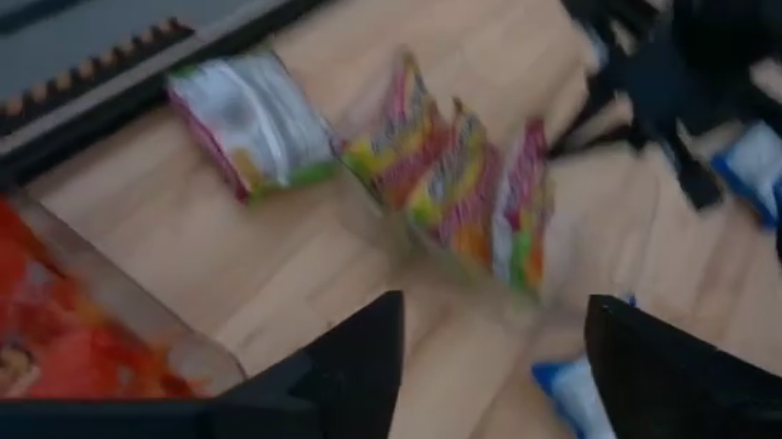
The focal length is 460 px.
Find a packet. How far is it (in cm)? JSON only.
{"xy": [262, 132], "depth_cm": 37.7}
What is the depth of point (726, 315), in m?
0.52
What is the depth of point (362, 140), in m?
0.35
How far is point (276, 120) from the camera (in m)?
0.39
